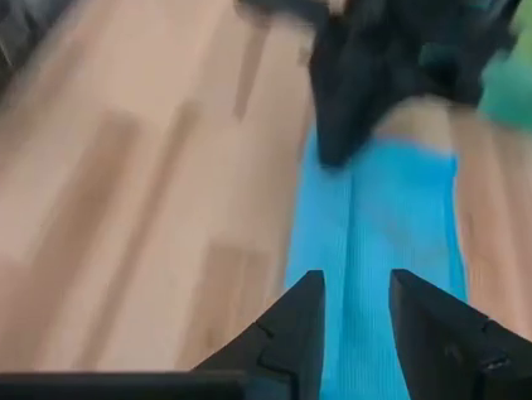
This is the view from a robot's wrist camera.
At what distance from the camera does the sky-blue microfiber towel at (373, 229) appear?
The sky-blue microfiber towel at (373, 229) appears at a camera distance of 28.4 centimeters.
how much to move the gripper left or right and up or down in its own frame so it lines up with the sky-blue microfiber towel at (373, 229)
The in-plane displacement from the gripper axis to the sky-blue microfiber towel at (373, 229) amounts to 2.7 centimeters right and 5.4 centimeters down.
